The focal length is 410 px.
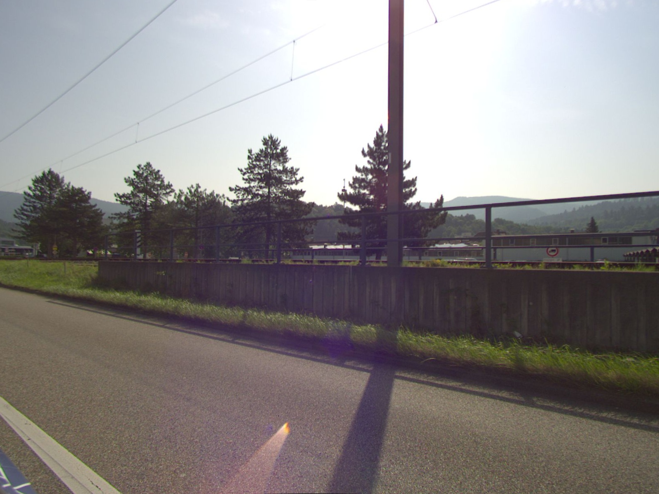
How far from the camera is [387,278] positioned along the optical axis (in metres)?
7.45

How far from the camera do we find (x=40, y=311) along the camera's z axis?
11.0 metres

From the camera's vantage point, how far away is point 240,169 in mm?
36387

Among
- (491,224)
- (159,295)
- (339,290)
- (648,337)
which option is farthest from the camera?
(159,295)

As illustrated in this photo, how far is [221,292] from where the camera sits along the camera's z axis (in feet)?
34.4

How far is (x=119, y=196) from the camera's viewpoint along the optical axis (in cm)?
4981

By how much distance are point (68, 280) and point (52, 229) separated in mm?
56860

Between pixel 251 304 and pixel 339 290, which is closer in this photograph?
pixel 339 290

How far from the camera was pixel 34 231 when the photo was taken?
63.0m

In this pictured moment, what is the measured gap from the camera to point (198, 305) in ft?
32.1

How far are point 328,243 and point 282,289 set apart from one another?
148cm

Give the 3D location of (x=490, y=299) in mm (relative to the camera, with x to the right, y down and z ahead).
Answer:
(2456, 784, 6363)

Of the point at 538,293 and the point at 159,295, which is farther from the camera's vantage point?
the point at 159,295

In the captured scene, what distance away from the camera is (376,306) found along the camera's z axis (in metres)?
7.56

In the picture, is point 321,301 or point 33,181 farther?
point 33,181

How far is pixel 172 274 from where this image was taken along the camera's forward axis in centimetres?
1195

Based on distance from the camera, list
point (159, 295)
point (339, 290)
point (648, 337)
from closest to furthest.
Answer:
point (648, 337) → point (339, 290) → point (159, 295)

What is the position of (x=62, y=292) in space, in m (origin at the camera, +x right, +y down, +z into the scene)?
(-9.13, 1.52, 13.71)

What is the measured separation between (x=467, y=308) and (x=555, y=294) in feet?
4.05

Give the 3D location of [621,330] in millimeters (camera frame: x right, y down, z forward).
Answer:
(3711, 1031, 5375)

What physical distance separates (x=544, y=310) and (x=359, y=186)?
2399 centimetres

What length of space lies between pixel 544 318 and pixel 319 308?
4.10 meters

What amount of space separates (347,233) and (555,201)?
2383 cm
